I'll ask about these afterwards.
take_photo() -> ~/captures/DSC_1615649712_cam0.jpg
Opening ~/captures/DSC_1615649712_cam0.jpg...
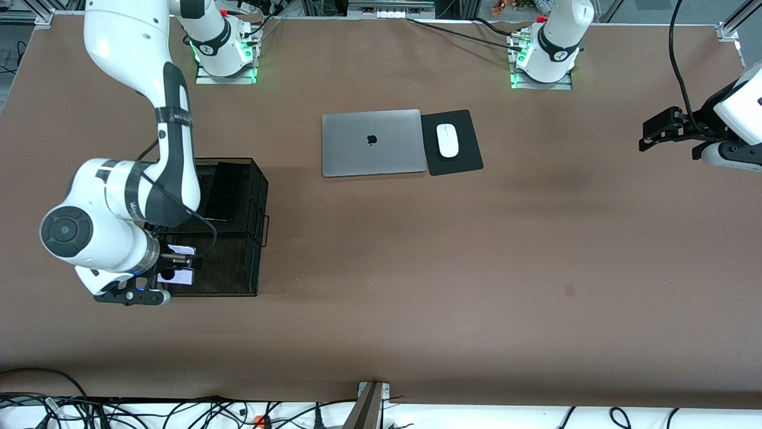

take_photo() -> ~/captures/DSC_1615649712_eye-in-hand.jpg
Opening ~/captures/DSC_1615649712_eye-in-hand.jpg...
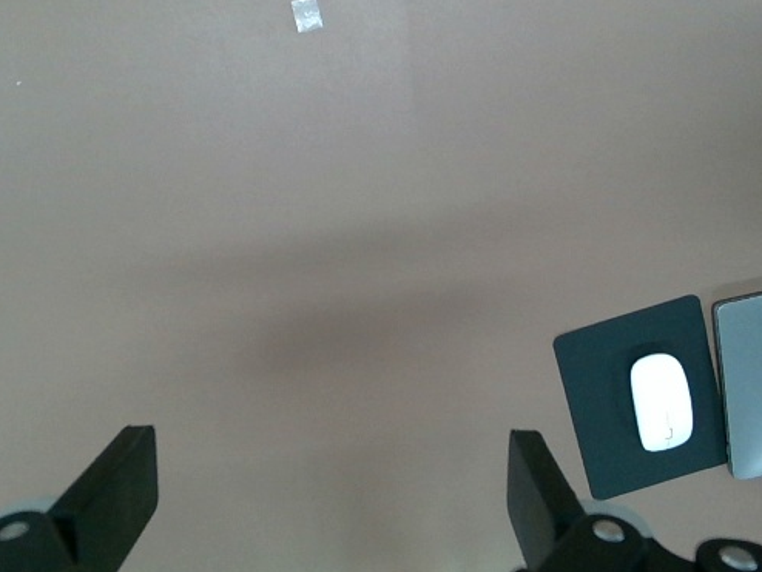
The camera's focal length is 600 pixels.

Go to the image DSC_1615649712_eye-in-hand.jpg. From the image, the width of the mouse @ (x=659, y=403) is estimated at 59 millimetres.
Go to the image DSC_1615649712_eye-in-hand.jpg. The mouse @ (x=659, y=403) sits 628 millimetres from the camera.
